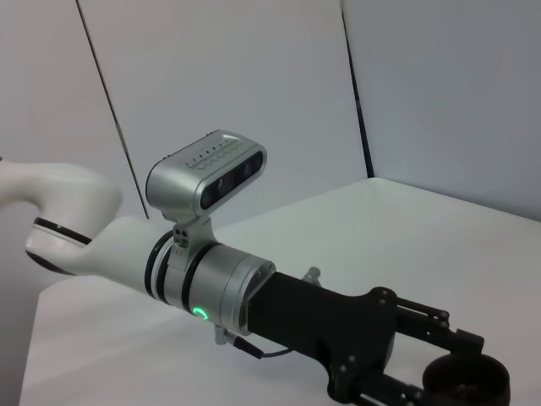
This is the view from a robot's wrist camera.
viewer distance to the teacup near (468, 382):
13.2 in
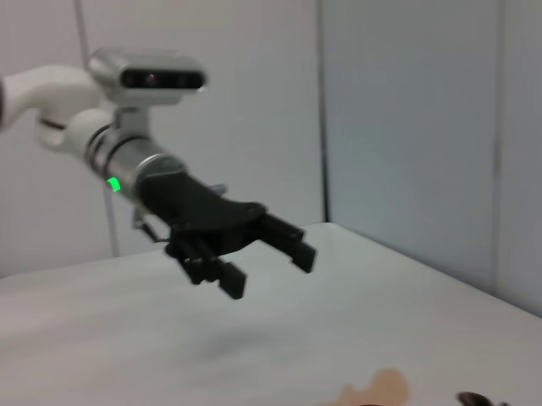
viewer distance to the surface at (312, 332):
23.2 in
